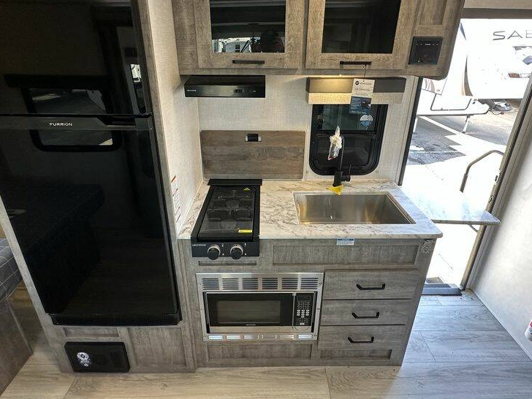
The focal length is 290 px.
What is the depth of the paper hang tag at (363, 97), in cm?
171.0
